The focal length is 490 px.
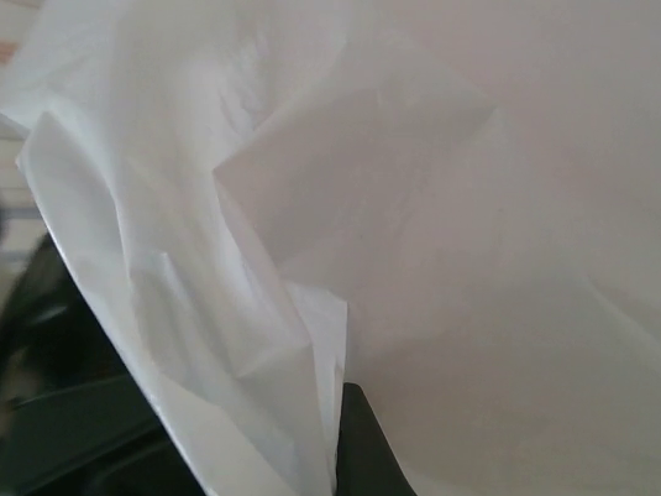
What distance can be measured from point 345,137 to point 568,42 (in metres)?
0.101

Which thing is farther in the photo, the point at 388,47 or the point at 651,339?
the point at 388,47

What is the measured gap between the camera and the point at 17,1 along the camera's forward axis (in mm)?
673

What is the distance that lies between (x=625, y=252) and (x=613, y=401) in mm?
56

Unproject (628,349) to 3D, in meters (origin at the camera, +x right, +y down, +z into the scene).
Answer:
(0.109, 0.037, 0.177)

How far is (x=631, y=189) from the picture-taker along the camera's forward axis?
0.597ft

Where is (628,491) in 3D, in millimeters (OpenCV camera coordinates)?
(111, 91, 180)

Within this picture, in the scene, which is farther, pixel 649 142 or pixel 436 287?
pixel 436 287

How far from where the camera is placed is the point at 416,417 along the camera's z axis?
0.223 metres

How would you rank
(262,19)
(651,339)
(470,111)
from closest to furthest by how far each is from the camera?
(651,339) → (470,111) → (262,19)

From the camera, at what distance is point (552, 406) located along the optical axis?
19.6 centimetres

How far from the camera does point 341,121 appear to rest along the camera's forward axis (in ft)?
0.769

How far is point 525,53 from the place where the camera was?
0.654 ft

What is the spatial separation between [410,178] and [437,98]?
38mm

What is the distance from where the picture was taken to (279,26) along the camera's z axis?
24.9cm

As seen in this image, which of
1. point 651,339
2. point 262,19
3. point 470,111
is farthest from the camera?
point 262,19

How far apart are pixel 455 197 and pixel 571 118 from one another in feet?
0.183

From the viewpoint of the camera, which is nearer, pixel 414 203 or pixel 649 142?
pixel 649 142

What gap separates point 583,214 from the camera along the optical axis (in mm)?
189

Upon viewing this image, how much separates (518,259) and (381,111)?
0.304 ft

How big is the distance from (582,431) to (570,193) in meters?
0.094

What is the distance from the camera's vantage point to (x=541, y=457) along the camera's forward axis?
0.200m

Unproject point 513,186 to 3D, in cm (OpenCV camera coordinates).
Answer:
(7.6, -2.6, 20.3)
